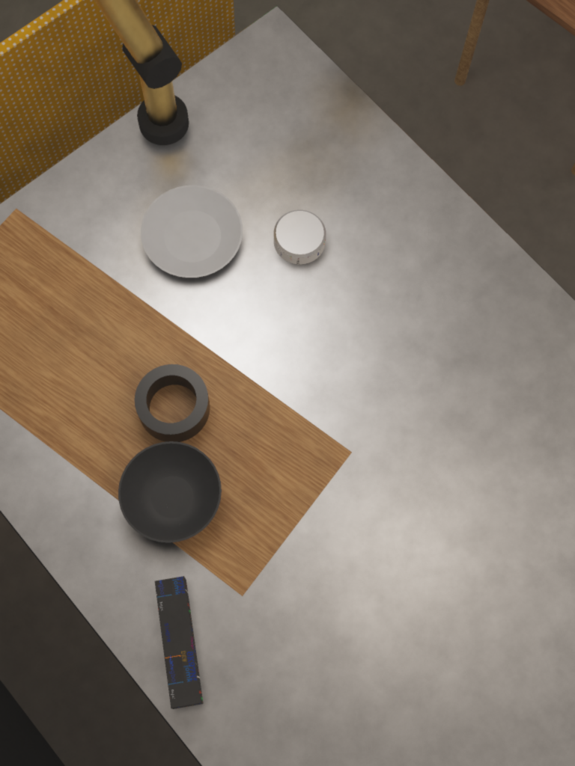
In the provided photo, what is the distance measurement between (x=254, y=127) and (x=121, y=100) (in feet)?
1.217

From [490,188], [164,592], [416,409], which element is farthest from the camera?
[490,188]

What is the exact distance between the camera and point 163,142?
1.804 metres

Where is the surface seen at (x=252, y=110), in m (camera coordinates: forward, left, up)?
(1.840, 0.060, 0.466)

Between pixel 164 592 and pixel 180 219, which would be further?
pixel 180 219

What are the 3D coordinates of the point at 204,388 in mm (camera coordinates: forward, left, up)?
(1633, 127, -9)

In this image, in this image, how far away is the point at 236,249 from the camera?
68.21 inches

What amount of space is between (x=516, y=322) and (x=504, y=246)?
0.135 meters

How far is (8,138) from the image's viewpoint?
6.267 feet

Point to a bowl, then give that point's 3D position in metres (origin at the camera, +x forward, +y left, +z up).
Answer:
(169, 491), at (1.628, 0.178, -0.165)

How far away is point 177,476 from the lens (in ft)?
5.366

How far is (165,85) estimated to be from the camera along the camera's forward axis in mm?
1687

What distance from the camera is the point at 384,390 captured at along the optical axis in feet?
5.537

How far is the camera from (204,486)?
162.3 centimetres

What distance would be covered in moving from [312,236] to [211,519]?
487mm

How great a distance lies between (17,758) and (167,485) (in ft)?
2.121

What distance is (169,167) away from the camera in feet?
5.918

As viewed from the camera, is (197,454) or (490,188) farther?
(490,188)
